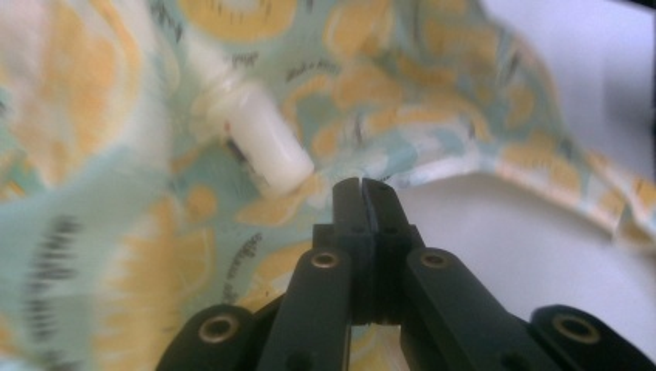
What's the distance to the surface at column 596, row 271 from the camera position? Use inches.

7.1 in

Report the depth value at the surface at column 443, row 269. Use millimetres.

70 mm

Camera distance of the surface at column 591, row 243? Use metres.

0.188 m

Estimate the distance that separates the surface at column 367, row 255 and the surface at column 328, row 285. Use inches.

0.7 in

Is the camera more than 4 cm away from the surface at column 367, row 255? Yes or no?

yes

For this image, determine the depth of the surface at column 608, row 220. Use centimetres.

19.1 cm

